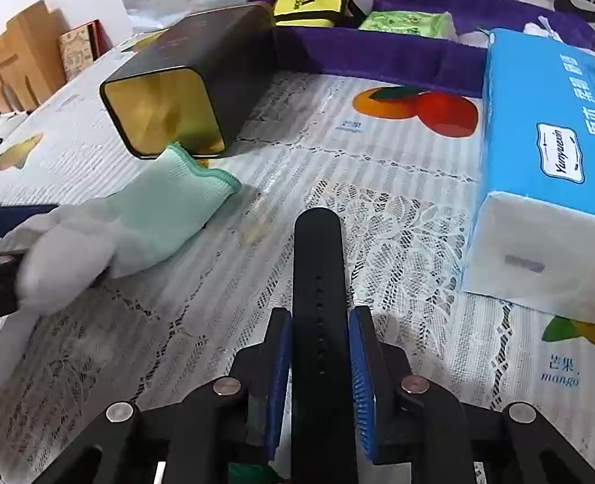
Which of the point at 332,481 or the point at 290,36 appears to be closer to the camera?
the point at 332,481

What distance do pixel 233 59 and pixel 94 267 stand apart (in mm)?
141

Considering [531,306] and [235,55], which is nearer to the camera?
[531,306]

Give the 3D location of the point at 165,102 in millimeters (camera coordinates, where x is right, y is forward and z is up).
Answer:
(-76, 179, 78)

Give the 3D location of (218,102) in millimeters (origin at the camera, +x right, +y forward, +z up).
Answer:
(-45, 181, 76)

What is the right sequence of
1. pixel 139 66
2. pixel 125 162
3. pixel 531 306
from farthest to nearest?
pixel 125 162
pixel 139 66
pixel 531 306

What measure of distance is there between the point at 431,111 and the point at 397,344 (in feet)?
0.510

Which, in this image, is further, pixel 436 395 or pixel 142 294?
pixel 142 294

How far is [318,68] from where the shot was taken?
0.824 ft

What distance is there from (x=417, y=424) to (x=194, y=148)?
0.191 meters

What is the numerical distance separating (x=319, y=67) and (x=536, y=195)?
0.214m

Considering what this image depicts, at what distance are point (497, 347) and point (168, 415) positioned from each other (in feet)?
0.360

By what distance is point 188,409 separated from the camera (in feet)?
0.235

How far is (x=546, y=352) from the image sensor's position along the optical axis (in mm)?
103

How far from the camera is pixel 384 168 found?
0.581 feet

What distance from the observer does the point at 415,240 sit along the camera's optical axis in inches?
5.76

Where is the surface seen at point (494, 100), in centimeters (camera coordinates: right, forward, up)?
(7.8, 11.7, 5.6)

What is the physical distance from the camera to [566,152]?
0.087m

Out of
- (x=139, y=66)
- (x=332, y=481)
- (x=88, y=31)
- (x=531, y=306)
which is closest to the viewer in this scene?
(x=332, y=481)

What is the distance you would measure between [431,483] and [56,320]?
0.178 metres

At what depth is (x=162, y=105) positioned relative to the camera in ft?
0.596

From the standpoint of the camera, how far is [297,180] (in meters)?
0.181

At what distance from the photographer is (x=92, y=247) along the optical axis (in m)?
0.128
